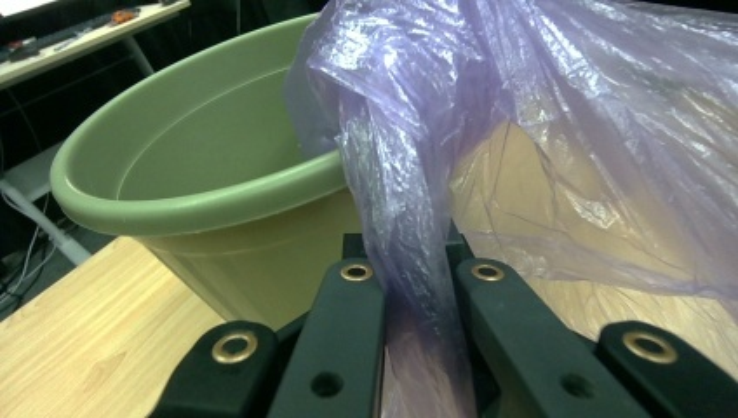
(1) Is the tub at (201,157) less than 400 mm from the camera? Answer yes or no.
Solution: Yes
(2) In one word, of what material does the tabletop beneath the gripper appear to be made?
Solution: Wood
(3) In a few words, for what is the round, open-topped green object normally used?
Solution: Holding waste or other items
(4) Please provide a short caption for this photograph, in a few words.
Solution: Gripper holding a purple plastic bag beside a green bin
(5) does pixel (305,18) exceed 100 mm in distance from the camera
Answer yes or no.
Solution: Yes
